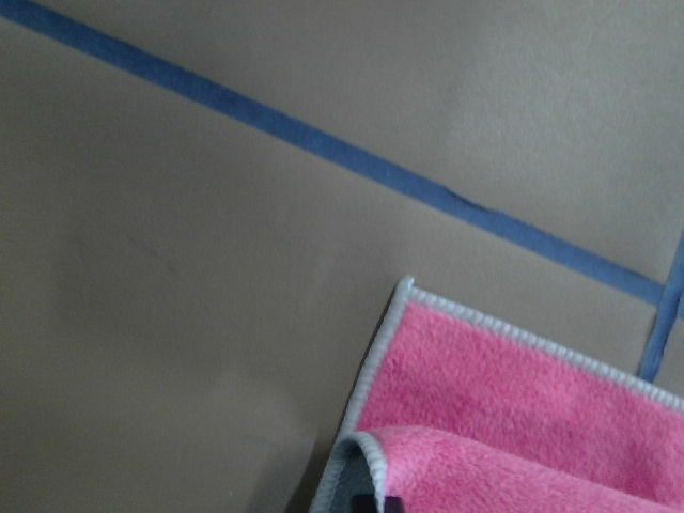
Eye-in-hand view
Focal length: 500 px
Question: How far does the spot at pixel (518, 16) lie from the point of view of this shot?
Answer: 0.214 m.

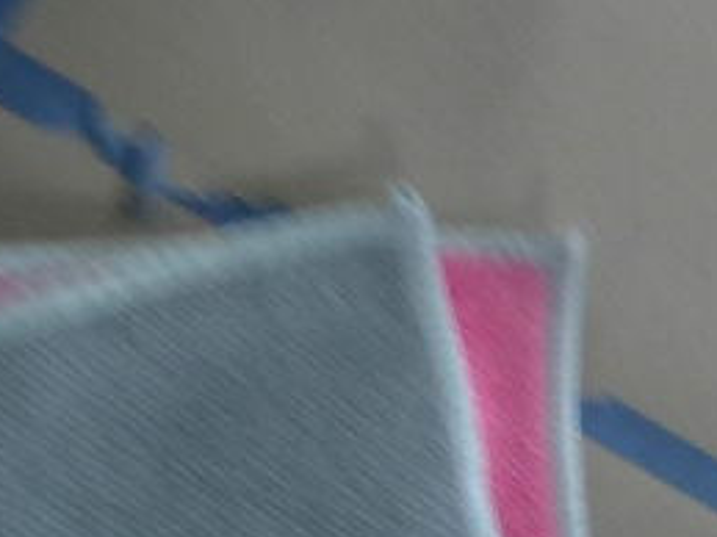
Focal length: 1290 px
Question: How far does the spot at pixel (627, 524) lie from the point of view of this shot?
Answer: 0.273 m.

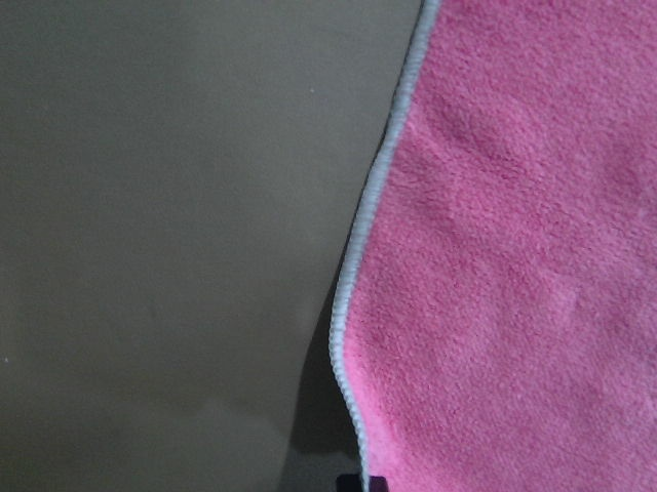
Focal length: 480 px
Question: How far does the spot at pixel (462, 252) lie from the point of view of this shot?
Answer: 0.176 m.

